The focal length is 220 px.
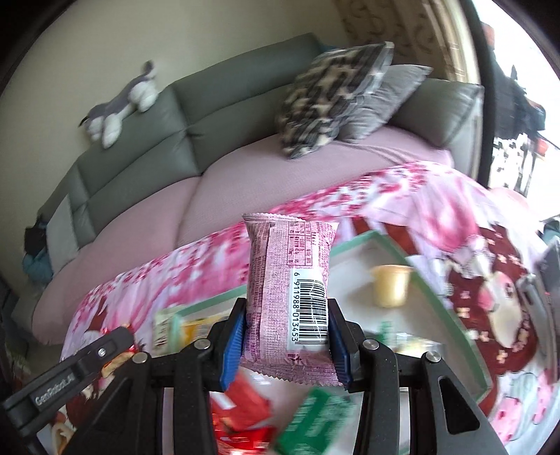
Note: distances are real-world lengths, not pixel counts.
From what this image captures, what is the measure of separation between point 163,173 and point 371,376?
1.04 meters

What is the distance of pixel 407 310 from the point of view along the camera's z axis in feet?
0.63

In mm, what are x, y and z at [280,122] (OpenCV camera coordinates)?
(-8, -357, 544)

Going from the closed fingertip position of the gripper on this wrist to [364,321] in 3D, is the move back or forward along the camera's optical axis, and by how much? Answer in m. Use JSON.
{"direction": "forward", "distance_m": 0.073}

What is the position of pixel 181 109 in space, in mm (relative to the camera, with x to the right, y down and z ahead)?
(-503, -682, 815)

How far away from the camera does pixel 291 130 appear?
499 mm

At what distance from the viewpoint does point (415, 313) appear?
0.603 feet

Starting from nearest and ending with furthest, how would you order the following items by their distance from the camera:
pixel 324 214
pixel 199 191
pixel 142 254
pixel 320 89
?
pixel 324 214 → pixel 320 89 → pixel 142 254 → pixel 199 191

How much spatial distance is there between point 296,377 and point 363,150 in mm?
504

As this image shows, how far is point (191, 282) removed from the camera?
0.33 m

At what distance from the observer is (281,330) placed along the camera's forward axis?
93mm

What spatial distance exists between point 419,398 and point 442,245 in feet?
0.80

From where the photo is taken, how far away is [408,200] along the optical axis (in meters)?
0.31

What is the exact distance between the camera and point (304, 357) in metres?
0.09

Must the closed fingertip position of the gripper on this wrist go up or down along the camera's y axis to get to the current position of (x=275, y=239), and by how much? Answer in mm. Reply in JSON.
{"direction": "up", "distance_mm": 40}

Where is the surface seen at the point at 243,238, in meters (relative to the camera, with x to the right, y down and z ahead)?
(-0.068, -0.014, 0.362)

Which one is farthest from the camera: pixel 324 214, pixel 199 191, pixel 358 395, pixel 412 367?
pixel 199 191

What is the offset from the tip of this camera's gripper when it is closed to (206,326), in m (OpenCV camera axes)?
(-0.081, 0.045, 0.073)

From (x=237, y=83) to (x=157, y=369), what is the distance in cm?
105.4

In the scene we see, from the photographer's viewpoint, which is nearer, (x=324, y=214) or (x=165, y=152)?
(x=324, y=214)

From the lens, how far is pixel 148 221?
0.62 metres

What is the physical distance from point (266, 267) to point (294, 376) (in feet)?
0.20

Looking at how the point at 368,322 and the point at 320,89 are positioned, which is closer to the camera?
the point at 368,322

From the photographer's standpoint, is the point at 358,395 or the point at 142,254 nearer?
the point at 358,395

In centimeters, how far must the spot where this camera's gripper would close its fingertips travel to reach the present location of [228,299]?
15.0

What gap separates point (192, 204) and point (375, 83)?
586 millimetres

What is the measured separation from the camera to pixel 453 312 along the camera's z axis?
0.550 ft
